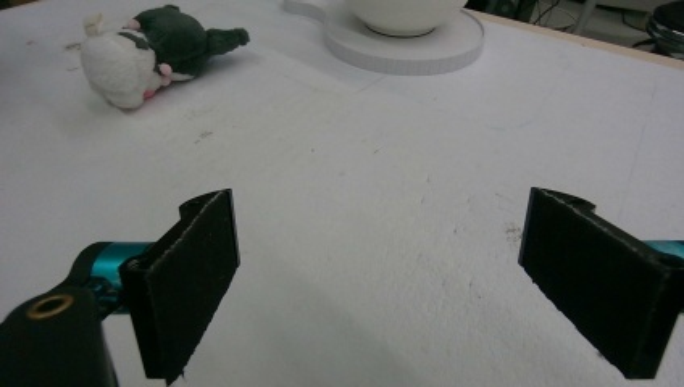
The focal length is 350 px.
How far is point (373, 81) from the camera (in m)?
0.306
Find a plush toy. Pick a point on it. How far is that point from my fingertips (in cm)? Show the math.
Where the fingertips would meet: at (369, 213), depth ≈ 11.2 cm
Plush toy: at (144, 55), depth ≈ 26.6 cm
Ahead = object depth - fingertip depth = 26.6 - 11.2 = 15.4 cm
Right of the fingertips ≈ -15.9 cm
Down from the fingertips ≈ -11.1 cm
Total distance = sqrt(ahead^2 + right^2 + down^2) = sqrt(15.4^2 + (-15.9)^2 + (-11.1)^2) = 24.8 cm
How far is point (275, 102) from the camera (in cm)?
28.3
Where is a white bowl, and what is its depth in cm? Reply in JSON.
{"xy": [397, 18], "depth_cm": 32.2}
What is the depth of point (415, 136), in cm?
24.9
